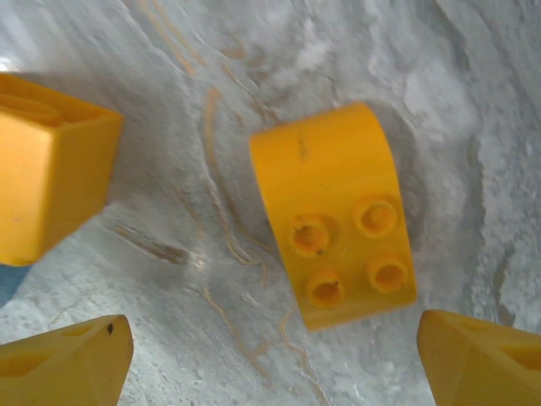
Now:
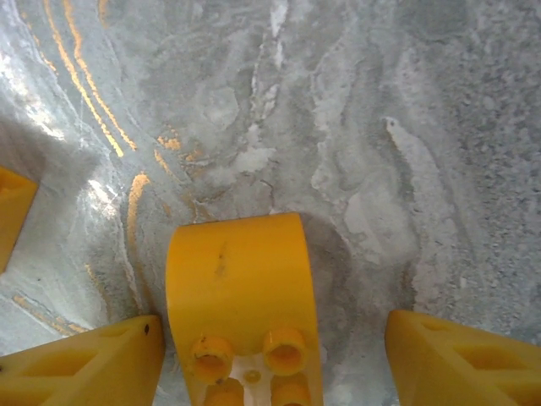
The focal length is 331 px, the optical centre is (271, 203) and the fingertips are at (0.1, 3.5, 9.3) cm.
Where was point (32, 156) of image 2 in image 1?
[115, 90]
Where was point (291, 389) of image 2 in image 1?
[385, 251]
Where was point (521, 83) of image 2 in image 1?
out of view
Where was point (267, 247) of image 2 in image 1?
[341, 128]
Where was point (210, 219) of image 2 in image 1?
[279, 122]
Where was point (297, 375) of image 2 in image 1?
[389, 238]
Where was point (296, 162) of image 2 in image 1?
[352, 51]
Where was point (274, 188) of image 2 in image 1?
[334, 80]
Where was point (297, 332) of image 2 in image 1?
[383, 198]
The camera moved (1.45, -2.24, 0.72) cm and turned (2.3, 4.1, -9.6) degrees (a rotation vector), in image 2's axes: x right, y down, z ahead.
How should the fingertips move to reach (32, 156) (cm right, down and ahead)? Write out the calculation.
In image 1: (115, 90)
Lens distortion: small
With the camera's turn undone = (115, 90) rotated by (-2.3, -4.1, 9.6) degrees = (108, 74)
Disparity in y = 74 - 156 = -82 px
Pixels from centre = 74 - 203 = -129 px
Depth = (focal length * move down - pixels from centre * move ahead) / disparity = (331 * (-2.24) - (-129) * 0.72) / (-82) = (-741.44 - (-92.88)) / (-82) = -648.56 / (-82) = 7.9 cm
Right of the camera = (x - centre x) * depth / focal length = (32 - 271) * 7.9 / 331 = -5.7 cm
Down from the camera = (y - centre y) * depth / focal length = (156 - 203) * 7.9 / 331 = -1.1 cm
Offset = (right, down, depth) - fingertips = (-5.7, -1.1, 7.9) - (0.1, 3.5, 9.3) = (-5.8, -4.6, -1.4) cm
Is that point where the fingertips would close? no
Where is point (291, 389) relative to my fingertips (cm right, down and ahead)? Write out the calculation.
In image 1: (385, 251)
Lens distortion: small
With the camera's turn undone = (385, 251) rotated by (-2.3, -4.1, 9.6) degrees = (349, 280)
Disparity in y = 280 - 389 = -109 px
Pixels from centre = 280 - 203 = 77 px
Depth = (focal length * move down - pixels from centre * move ahead) / disparity = (331 * (-2.24) - 77 * 0.72) / (-109) = (-741.44 - 55.44) / (-109) = -796.88 / (-109) = 7.3 cm
Right of the camera = (x - centre x) * depth / focal length = (291 - 271) * 7.3 / 331 = 0.4 cm
Down from the camera = (y - centre y) * depth / focal length = (389 - 203) * 7.3 / 331 = 4.1 cm
Offset = (right, down, depth) - fingertips = (0.4, 4.1, 7.3) - (0.1, 3.5, 9.3) = (0.3, 0.6, -2.0) cm
Is that point where the fingertips would close? yes
